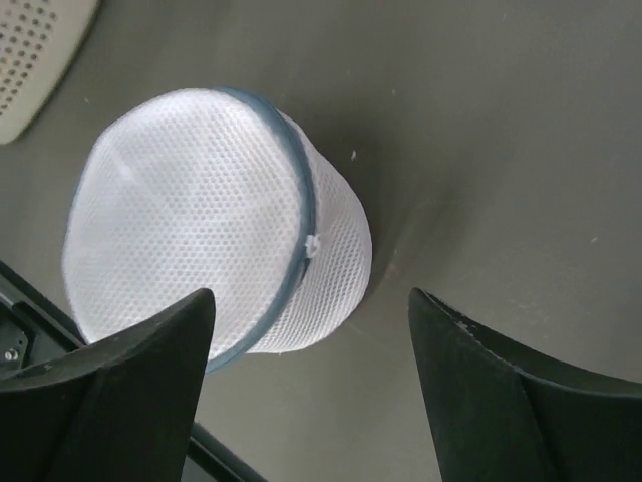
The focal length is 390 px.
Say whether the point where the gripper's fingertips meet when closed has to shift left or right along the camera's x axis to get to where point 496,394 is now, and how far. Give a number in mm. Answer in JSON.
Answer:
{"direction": "right", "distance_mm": 39}

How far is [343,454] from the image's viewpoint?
13.11 inches

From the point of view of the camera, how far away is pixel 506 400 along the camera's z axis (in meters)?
0.074

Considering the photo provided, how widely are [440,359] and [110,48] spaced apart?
397 mm

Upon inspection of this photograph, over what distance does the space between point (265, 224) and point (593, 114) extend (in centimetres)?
20.8

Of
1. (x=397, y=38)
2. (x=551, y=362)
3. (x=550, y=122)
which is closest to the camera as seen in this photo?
(x=551, y=362)

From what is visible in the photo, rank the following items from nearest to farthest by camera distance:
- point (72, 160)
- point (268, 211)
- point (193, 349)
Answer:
point (193, 349) < point (268, 211) < point (72, 160)

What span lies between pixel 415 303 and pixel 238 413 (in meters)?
0.288

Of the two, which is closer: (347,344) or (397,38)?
(397,38)

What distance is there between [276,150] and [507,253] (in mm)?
172

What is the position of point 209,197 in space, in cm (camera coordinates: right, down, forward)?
(-5.9, -2.5, 20.7)

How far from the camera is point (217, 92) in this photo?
0.208m

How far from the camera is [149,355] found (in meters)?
0.090

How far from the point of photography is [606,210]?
23.9 centimetres

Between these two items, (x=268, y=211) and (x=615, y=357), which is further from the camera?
(x=615, y=357)

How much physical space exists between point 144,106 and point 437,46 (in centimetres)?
19.0

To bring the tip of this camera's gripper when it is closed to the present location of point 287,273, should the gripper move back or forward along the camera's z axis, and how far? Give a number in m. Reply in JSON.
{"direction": "forward", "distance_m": 0.036}

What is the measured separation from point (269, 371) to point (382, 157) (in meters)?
0.207

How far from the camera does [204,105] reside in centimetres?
20.5

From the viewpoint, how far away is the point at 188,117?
209 mm

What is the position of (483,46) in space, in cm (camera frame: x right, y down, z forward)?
(10.4, -12.7, 25.1)

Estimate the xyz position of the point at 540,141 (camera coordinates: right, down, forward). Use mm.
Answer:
(139, -66, 247)

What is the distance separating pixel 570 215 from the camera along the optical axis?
9.71 inches

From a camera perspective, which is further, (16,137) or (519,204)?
(16,137)

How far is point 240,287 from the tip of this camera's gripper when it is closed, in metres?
0.058

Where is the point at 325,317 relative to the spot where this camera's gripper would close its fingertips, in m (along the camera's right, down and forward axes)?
(0.007, 0.025, 0.091)

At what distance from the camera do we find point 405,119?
275 millimetres
